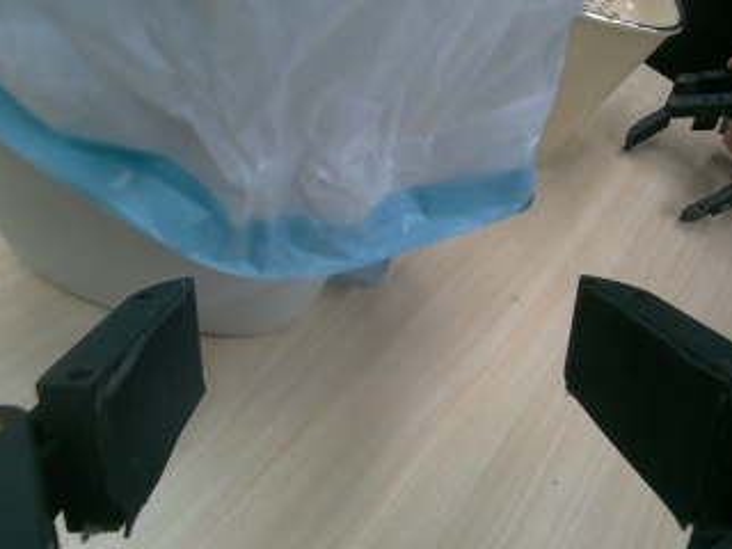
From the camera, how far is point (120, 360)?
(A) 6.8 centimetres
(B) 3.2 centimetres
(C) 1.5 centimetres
(A) 6.8 centimetres
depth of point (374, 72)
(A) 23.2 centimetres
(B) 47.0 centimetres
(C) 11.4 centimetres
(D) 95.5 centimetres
(C) 11.4 centimetres
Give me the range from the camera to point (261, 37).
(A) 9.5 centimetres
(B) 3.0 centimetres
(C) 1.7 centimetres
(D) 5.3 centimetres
(A) 9.5 centimetres
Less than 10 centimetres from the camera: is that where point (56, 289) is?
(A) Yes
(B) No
(B) No
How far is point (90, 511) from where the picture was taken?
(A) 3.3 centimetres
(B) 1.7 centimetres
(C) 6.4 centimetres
(C) 6.4 centimetres
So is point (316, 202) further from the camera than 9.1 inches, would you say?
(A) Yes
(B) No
(B) No
